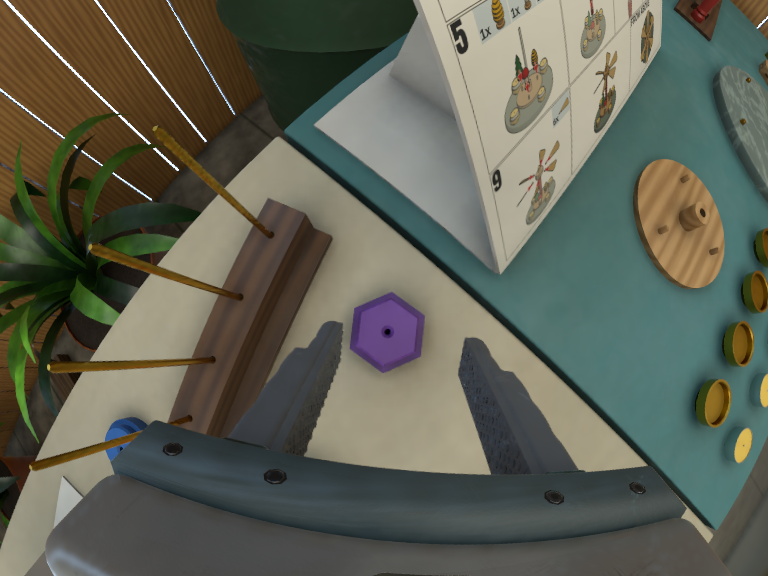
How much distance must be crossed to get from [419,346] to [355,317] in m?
0.05

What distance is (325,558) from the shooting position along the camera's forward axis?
0.151ft

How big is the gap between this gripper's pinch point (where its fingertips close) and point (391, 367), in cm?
3.9

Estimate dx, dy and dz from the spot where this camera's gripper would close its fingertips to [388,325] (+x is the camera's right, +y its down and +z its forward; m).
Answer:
(-0.007, -0.011, 0.029)

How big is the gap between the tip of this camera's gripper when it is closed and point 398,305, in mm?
39

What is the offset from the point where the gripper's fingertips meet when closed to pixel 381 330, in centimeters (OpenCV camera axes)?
(-1.2, -0.8, 2.9)

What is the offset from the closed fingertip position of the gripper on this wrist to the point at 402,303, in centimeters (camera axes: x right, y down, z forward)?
(0.2, -2.4, 4.1)

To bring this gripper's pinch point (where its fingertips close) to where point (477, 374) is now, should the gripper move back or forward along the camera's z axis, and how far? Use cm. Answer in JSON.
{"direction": "back", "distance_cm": 4.4}

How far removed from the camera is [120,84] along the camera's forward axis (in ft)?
2.27

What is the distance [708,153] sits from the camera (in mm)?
289

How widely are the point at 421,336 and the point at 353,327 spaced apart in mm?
46

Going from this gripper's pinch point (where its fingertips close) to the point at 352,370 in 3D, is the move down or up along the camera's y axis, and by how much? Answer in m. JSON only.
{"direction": "down", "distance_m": 0.023}

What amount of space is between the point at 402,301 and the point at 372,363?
0.05 m

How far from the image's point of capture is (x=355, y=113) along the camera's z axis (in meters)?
0.28

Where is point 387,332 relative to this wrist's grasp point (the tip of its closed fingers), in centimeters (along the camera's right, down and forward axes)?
(-0.8, -0.4, 4.8)

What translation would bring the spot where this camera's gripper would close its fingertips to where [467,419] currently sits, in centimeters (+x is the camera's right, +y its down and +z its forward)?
(5.0, 6.0, 4.2)

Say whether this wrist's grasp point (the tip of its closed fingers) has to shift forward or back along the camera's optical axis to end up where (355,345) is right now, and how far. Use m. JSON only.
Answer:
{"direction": "forward", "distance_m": 0.037}

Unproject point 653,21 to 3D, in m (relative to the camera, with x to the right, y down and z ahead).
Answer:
(0.309, -0.305, 0.257)

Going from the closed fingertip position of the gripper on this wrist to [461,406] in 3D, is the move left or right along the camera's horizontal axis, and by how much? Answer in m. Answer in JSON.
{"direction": "right", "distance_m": 0.045}

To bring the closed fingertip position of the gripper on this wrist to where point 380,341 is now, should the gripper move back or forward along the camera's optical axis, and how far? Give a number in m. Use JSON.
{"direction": "forward", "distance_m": 0.027}
